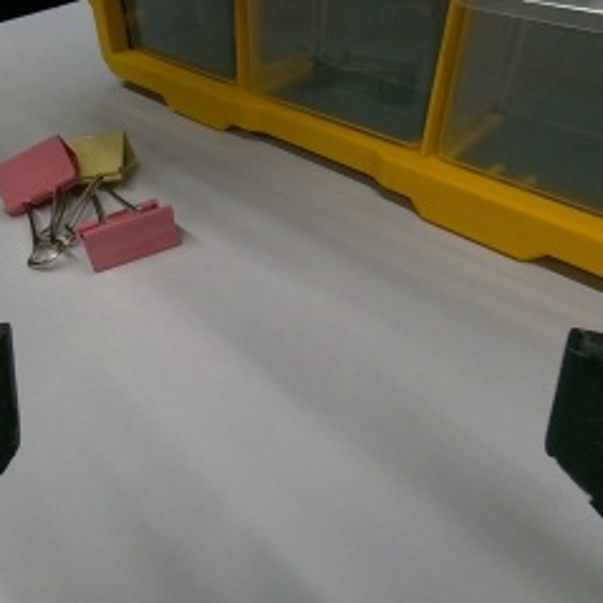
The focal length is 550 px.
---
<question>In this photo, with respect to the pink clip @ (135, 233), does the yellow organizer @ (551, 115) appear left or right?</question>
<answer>Right</answer>
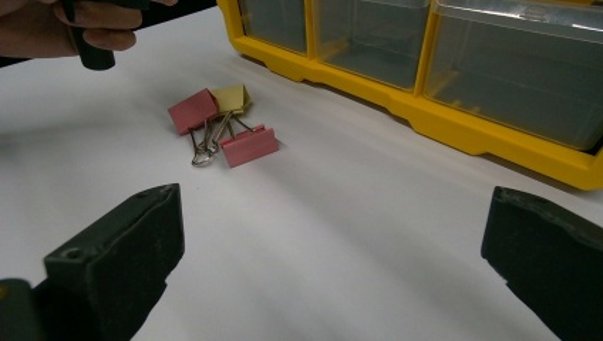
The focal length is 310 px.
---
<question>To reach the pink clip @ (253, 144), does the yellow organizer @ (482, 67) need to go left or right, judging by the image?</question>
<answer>Left</answer>
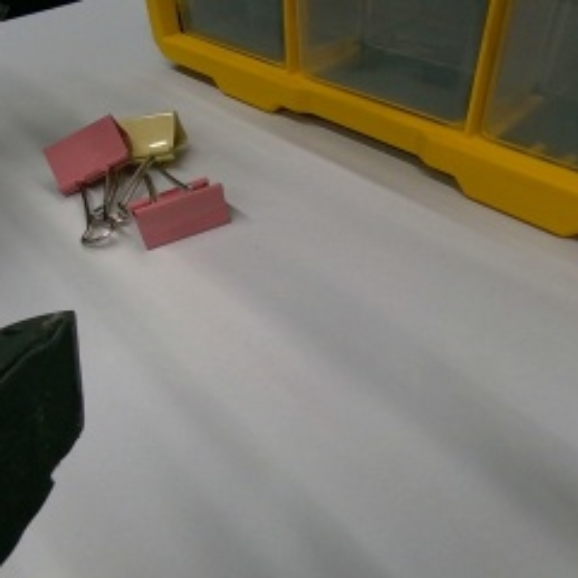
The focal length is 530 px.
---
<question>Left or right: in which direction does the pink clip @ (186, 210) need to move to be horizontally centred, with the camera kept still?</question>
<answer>Right</answer>
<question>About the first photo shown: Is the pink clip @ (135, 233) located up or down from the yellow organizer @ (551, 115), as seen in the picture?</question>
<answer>Down</answer>
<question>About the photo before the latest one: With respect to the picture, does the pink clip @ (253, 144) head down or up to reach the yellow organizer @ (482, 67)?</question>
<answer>Up</answer>
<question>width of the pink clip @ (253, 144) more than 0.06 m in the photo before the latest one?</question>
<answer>No</answer>
